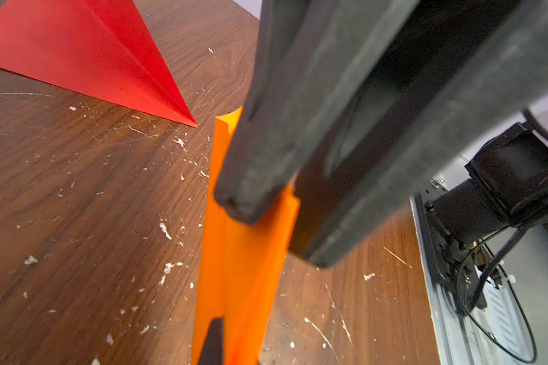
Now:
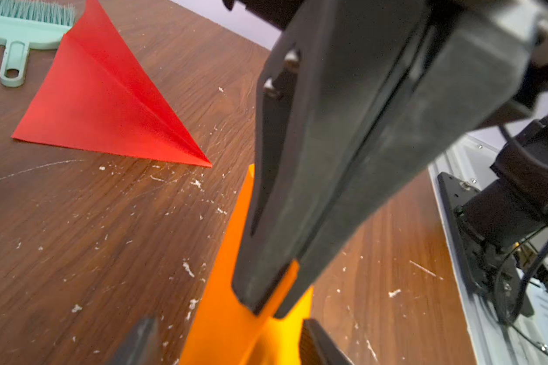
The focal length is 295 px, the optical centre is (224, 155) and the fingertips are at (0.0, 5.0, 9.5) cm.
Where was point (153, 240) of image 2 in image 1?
[127, 195]
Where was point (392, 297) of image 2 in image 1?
[367, 280]
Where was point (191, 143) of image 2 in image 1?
[176, 98]
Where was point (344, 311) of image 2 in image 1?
[322, 289]
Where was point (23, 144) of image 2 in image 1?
out of view
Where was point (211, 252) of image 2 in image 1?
[191, 216]
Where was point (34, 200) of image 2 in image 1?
out of view
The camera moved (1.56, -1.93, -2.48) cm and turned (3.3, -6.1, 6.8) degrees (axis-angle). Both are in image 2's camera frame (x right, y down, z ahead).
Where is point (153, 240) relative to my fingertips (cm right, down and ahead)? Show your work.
Match in image 1: (127, 195)
Lens distortion: small, but non-square pixels can throw off triangulation
Estimated depth ≈ 24.2 cm
Right of the camera ≈ -5.8 cm
Down from the camera ≈ 6.4 cm
From the fingertips = (right, down, depth) - fingertips = (-5.8, 6.4, 24.2) - (0.0, 5.0, 9.5) = (-5.8, 1.4, 14.7) cm
Between the fingers? no
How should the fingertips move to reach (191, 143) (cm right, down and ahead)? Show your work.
Match in image 1: (176, 98)
Lens distortion: small, but non-square pixels can throw off triangulation
Estimated depth ≈ 31.6 cm
Right of the camera = (x - centre x) × depth / focal length = (191 - 224) × 31.6 / 295 = -3.5 cm
Down from the camera = (y - centre y) × depth / focal length = (143 - 155) × 31.6 / 295 = -1.3 cm
From the fingertips = (right, down, depth) - fingertips = (-3.5, -1.3, 31.6) - (0.0, 5.0, 9.5) = (-3.5, -6.3, 22.1) cm
Between the fingers? no
